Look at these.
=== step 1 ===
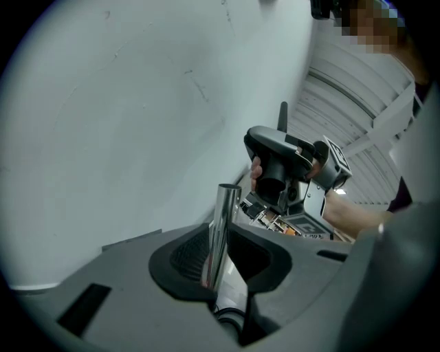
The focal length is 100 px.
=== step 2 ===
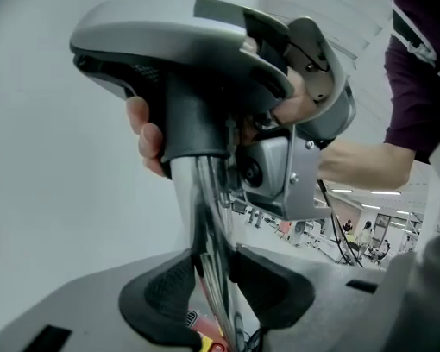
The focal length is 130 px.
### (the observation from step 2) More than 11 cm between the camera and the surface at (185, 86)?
no

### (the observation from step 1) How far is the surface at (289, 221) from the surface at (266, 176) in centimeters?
8.1

